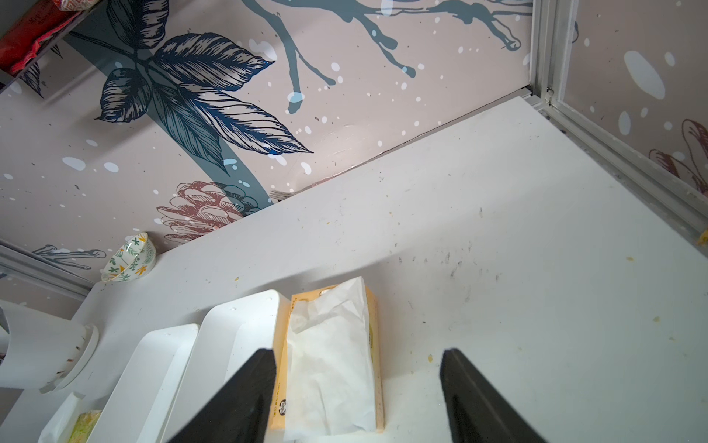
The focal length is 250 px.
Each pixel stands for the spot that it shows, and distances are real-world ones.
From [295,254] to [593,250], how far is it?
383mm

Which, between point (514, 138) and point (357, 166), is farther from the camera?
point (357, 166)

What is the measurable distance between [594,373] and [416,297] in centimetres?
15.4

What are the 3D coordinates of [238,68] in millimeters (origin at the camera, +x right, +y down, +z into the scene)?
(-198, -239, 422)

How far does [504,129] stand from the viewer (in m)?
0.389

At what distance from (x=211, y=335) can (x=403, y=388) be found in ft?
0.858

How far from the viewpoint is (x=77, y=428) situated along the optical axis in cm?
39.1

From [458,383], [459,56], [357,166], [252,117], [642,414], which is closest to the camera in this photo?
[458,383]

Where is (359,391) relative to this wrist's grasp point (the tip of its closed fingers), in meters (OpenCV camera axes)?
(0.003, 0.082, 0.110)

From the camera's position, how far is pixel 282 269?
41.6 cm

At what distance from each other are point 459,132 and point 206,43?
0.435 meters

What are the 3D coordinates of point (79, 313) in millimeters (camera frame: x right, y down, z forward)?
(-704, 225, 631)

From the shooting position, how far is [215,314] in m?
0.345

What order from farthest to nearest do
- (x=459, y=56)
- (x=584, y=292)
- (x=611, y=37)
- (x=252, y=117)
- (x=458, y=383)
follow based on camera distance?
(x=252, y=117) > (x=459, y=56) > (x=611, y=37) > (x=584, y=292) > (x=458, y=383)

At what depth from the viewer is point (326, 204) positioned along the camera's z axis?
465 mm

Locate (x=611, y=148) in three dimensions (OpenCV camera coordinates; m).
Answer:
(0.355, -0.091, 0.342)

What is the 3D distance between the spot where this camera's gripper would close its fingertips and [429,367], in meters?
0.189

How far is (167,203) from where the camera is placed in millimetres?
578

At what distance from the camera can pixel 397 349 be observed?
26.9 cm

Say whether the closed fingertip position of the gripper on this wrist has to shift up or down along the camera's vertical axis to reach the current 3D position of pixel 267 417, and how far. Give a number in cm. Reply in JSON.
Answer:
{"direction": "down", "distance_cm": 1.8}

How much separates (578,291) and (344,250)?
0.893 ft

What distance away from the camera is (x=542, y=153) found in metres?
0.333

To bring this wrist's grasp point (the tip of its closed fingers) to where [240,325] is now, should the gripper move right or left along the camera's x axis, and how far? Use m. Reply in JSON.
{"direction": "left", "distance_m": 0.176}

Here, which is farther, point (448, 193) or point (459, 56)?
point (459, 56)

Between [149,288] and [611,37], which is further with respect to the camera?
[149,288]

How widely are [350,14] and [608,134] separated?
1.373 feet

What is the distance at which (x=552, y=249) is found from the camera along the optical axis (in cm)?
26.1
